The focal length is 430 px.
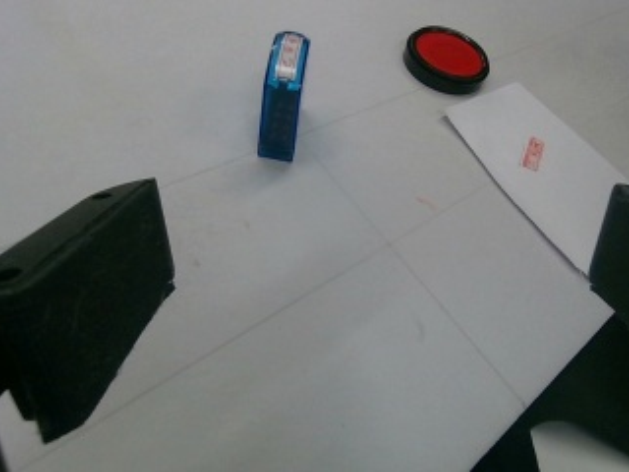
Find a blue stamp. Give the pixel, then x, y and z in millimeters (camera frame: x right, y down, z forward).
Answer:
[284,95], at (-15, -72, 219)

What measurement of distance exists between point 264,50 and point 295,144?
92mm

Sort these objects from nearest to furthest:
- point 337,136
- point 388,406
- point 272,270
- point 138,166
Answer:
point 388,406, point 272,270, point 138,166, point 337,136

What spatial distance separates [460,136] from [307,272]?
15.8cm

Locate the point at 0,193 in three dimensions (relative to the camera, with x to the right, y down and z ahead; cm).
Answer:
(-14.9, -2.0, 21.7)

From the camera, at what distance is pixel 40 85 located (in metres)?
0.257

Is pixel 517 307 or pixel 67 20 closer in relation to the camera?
pixel 517 307

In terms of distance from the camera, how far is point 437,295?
22.3cm

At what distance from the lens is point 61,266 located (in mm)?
64

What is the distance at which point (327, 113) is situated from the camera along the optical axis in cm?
28.5

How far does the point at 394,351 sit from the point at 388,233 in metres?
0.068

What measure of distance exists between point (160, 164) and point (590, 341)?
0.259 metres

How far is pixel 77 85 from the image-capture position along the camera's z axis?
262 mm

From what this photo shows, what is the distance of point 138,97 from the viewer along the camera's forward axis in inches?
10.45

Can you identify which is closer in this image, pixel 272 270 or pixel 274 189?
pixel 272 270

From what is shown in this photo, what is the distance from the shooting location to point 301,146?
0.265 m

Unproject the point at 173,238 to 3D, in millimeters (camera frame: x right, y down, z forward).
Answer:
(-69, 1, 217)

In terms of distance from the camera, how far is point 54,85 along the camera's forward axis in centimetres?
25.9
